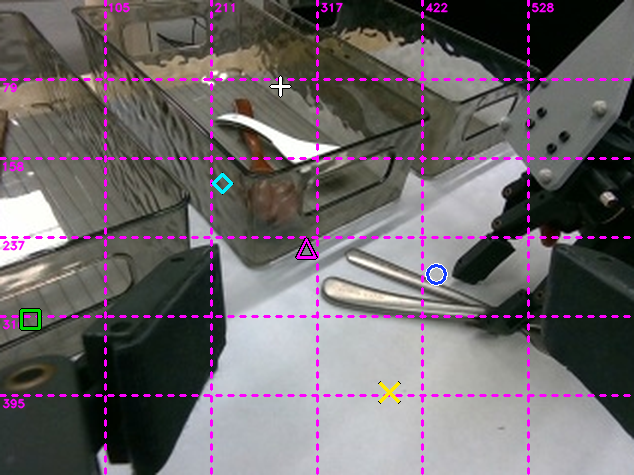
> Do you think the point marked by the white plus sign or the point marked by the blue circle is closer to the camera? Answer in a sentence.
The point marked by the blue circle is the nearer one.
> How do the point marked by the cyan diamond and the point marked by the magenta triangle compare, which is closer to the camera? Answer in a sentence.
The point marked by the cyan diamond is closest.
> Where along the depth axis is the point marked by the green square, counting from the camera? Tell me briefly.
24.0 centimeters from the camera.
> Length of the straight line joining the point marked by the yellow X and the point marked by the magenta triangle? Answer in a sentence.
The distance is about 11.5 centimeters.
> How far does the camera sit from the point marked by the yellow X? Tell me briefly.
Approximately 23.4 centimeters.
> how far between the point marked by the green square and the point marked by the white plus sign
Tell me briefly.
Straight line: 30.2 centimeters.
